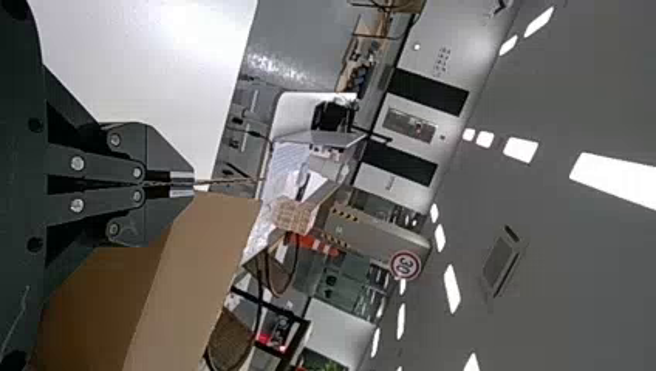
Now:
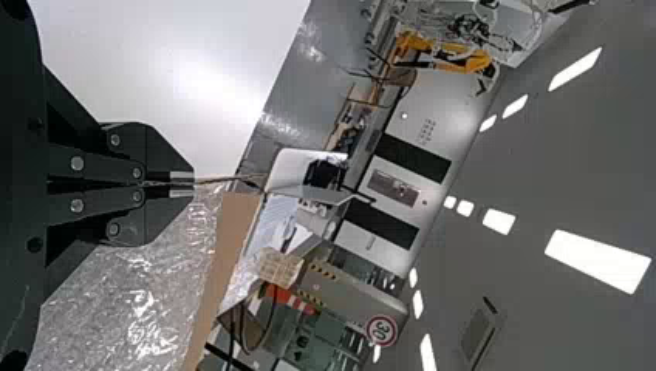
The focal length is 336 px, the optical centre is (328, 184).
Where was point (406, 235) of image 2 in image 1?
[425, 172]
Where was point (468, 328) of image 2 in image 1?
[490, 257]
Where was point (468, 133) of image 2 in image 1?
[486, 59]
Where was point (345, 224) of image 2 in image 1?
[363, 167]
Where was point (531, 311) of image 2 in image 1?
[554, 237]
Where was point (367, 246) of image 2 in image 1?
[387, 186]
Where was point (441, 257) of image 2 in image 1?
[462, 191]
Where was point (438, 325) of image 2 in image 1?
[461, 256]
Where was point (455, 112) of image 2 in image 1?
[472, 36]
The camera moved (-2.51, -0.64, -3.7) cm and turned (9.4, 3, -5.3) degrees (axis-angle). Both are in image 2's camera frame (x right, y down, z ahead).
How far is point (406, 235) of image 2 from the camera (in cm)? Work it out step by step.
Match in image 1: (425, 172)
Lens distortion: small
Corrected for the turn = (425, 172) rotated by (-9.4, -3, 5.3) degrees = (405, 235)
Shift in x = 405 - 406 = -1 px, too small to triangulate
Estimated depth: about 1060.2 cm
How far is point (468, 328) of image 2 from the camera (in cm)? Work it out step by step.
Match in image 1: (490, 257)
Lens distortion: small
Corrected for the turn = (490, 257) rotated by (-9.4, -3, 5.3) degrees = (467, 330)
Shift in y = 330 - 328 = 2 px, too small to triangulate
Estimated depth: about 418.1 cm
